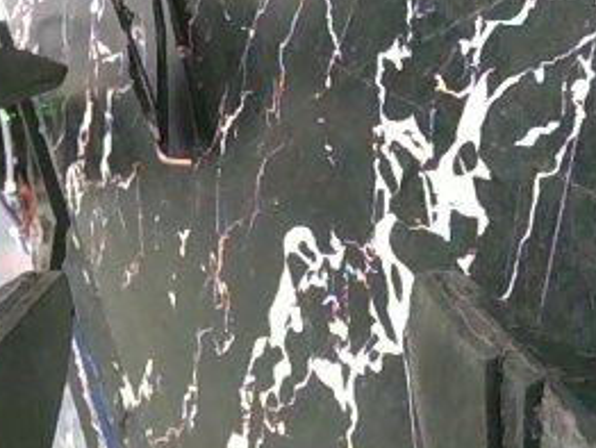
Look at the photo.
From where the picture was taken, point <35, 230> is about 588 mm away.
The estimated depth of point <76, 358> from the camera is 551 mm.
Looking through the camera, point <533, 7> is about 168 mm away.
From the lens, point <94, 30> is about 427 mm away.
Point <588, 235> sits 165 mm from the camera.
